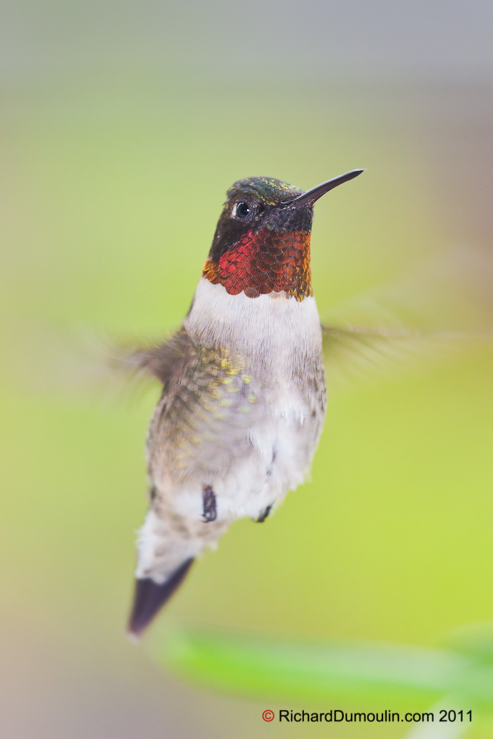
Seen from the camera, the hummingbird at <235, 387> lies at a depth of 5.2 inches.
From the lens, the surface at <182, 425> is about 5.6 inches away.
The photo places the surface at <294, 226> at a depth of 4.9 inches.
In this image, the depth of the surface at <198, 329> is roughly 5.3 inches.
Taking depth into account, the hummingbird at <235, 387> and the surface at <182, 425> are 0.6 inches apart.
